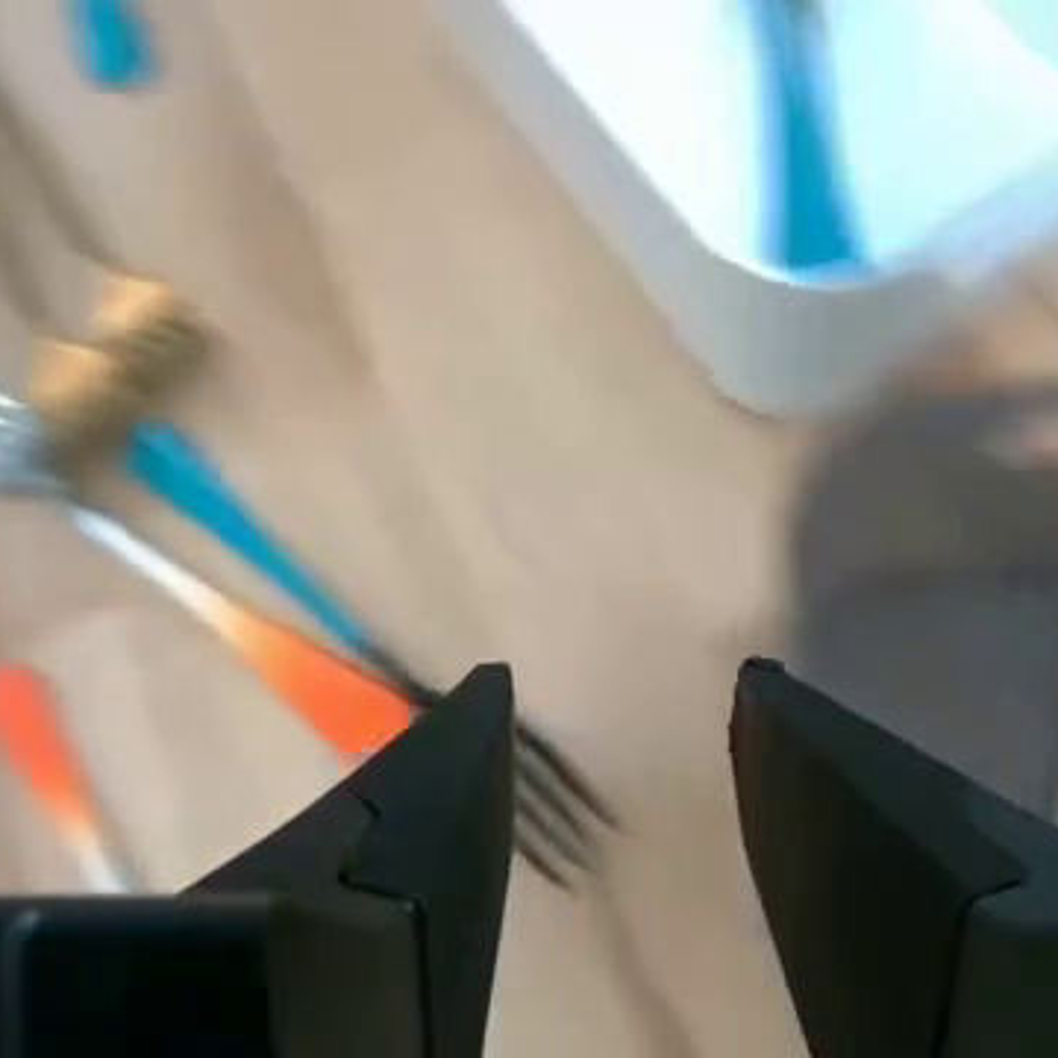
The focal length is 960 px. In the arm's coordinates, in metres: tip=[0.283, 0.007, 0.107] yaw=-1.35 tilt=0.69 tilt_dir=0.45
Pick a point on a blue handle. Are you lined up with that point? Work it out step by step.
Blue handle: at (168, 465)
Where the gripper would land if lowered straight down: (685, 769)
Offset right in the image ≈ -0.139 m
Offset up in the image ≈ 0.083 m
Image right, in the arm's axes = (cos(yaw), sin(yaw)) = (cos(-1.35), sin(-1.35)) = (0.219, -0.976)
Image up, in the arm's axes = (-sin(yaw), cos(yaw)) = (0.976, 0.219)
Move = offset right × image right + offset up × image up = -0.139 × (0.219, -0.976) + 0.083 × (0.976, 0.219) = (0.051, 0.154) m
Goal = tip + move = (0.283, 0.007) + (0.051, 0.154) = (0.334, 0.161) m
Distance to move = √(0.051² + 0.154²) = 0.162 m
Lined up (within 0.02 m)? 0.162 ≥ 0.02, so no
